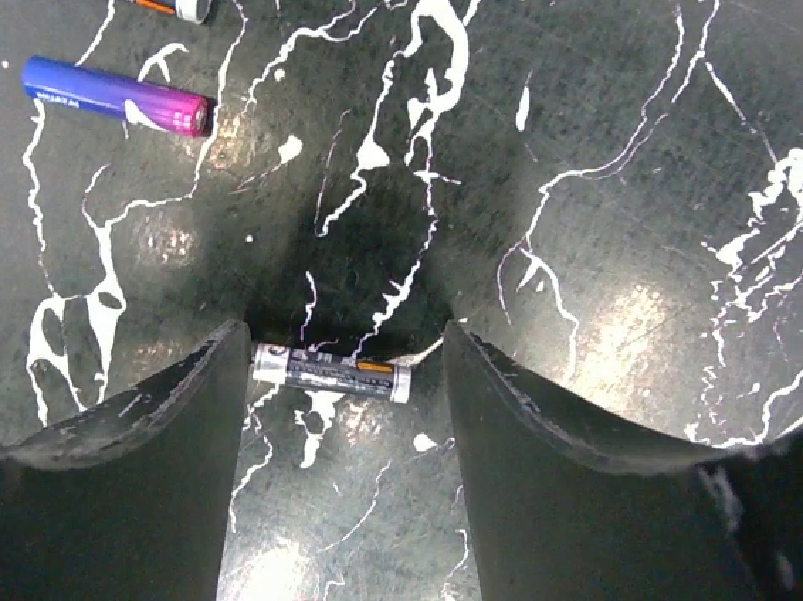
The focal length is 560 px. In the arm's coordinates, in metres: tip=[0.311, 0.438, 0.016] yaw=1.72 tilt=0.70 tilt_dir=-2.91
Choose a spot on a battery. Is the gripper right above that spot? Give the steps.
Battery: pixel (331, 372)
Going straight down, the gripper lands at: (349, 334)
Error right in the picture: about -0.005 m
Error up in the picture: about -0.009 m
Picture right, in the arm's axes = (cos(yaw), sin(yaw)) = (cos(1.72), sin(1.72)) = (-0.149, 0.989)
Picture up, in the arm's axes = (-sin(yaw), cos(yaw)) = (-0.989, -0.149)
Move = error right * picture right + error up * picture up = -0.005 * (-0.149, 0.989) + (-0.009) * (-0.989, -0.149) = (0.010, -0.004) m
Target = tip + move = (0.311, 0.438) + (0.010, -0.004) = (0.321, 0.434) m
Distance to move = sqrt(0.010^2 + (-0.004)^2) = 0.011 m
Lined up (within 0.02 m)? 0.011 < 0.02, so yes
